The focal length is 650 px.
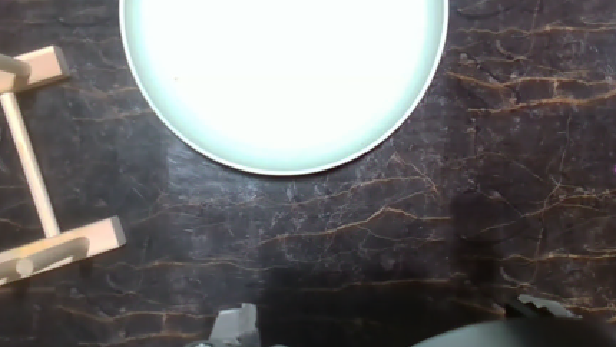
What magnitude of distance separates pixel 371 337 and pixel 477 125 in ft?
0.508

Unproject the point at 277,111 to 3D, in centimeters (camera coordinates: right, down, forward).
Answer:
(-2.0, -4.0, 41.9)

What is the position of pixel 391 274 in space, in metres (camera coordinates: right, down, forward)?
(0.055, 0.066, 0.431)

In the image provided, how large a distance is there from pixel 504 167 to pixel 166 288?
235 millimetres

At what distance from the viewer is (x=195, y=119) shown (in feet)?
1.347

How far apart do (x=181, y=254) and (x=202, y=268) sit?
1.7 cm

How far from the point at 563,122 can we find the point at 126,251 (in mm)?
297

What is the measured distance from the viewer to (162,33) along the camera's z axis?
0.410 m

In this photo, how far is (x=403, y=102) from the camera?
0.407 meters

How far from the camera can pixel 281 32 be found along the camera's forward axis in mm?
417

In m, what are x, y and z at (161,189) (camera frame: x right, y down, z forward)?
(-0.096, 0.011, 0.420)

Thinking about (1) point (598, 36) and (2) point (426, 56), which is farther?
(1) point (598, 36)

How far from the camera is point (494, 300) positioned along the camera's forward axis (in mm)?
435

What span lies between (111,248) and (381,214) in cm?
17.9

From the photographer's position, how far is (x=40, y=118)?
414 mm

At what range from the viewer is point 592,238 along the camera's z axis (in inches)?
17.21

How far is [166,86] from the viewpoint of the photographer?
16.04 inches

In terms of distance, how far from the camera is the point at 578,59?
432 mm

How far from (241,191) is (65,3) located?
0.548 feet
